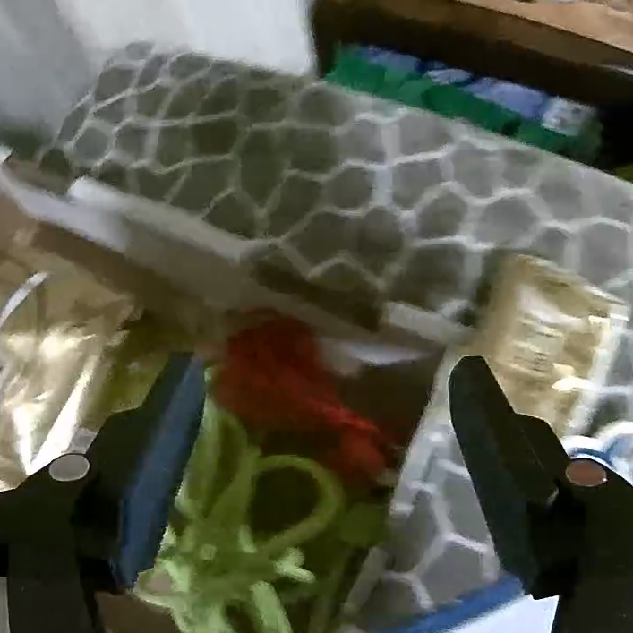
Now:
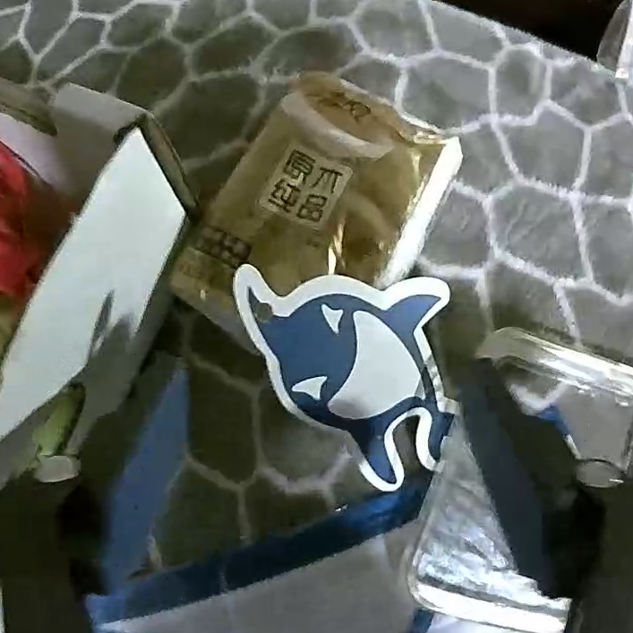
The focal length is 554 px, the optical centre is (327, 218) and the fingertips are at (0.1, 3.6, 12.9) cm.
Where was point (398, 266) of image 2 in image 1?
[589, 396]
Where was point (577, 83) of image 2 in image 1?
out of view
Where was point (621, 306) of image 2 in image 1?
out of view
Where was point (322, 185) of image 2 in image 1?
[542, 345]
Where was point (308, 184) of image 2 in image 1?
[533, 345]
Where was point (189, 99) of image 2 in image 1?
[415, 262]
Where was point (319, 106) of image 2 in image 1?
[534, 287]
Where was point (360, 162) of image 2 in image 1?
[566, 328]
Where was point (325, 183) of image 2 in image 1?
[544, 344]
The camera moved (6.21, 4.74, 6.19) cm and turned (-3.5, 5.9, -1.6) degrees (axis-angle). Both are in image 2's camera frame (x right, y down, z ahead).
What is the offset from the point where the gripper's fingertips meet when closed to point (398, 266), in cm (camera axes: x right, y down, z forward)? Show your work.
Match in image 1: (589, 396)
Lens distortion: too large to triangulate
Depth by eye ≈ 14.0 cm
Right of the camera = (x − centre x) × depth ÷ focal length = (398 − 327) × 14.0 ÷ 554 = 1.8 cm
Down from the camera = (y − centre y) × depth ÷ focal length = (266 − 218) × 14.0 ÷ 554 = 1.2 cm
From the fingertips = (right, down, depth) − fingertips = (1.8, 1.2, 14.0) − (0.1, 3.6, 12.9) = (1.7, -2.4, 1.1) cm
Would the fingertips close on that exact spot? no
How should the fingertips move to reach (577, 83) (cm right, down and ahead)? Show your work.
Match in image 1: out of view, so can't triangulate
Depth by eye ≈ 18.4 cm
Right of the camera ≈ 9.2 cm
Down from the camera ≈ -5.0 cm
From the fingertips = (right, down, depth) − fingertips = (9.2, -5.0, 18.4) − (0.1, 3.6, 12.9) = (9.1, -8.6, 5.5) cm
Would the fingertips close on that exact spot? no
